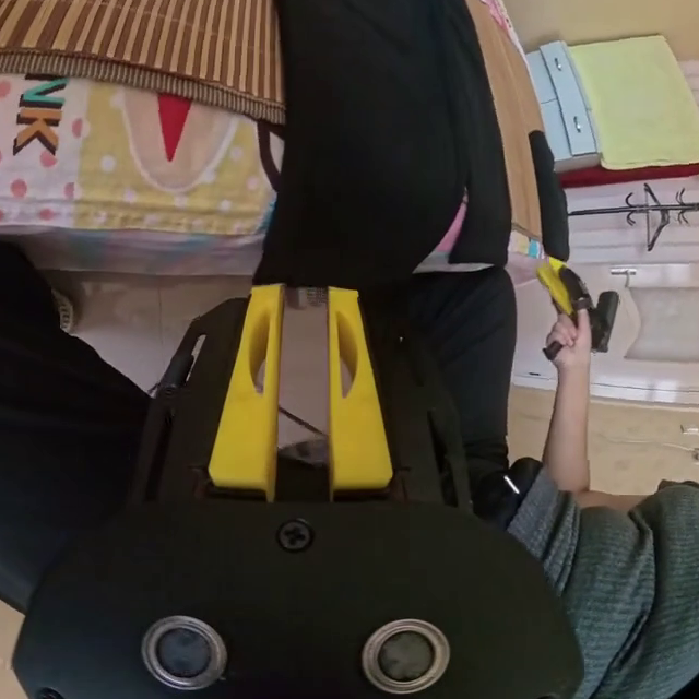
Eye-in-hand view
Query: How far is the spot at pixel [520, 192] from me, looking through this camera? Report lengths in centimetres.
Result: 82 centimetres.
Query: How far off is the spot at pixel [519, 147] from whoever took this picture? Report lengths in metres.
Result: 0.84 metres.
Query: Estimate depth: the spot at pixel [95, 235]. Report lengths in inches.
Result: 7 inches.
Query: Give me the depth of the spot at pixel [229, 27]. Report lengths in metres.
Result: 0.16 metres.
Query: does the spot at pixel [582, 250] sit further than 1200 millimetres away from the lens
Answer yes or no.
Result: Yes.
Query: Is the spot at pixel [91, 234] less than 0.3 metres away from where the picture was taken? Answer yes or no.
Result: Yes.
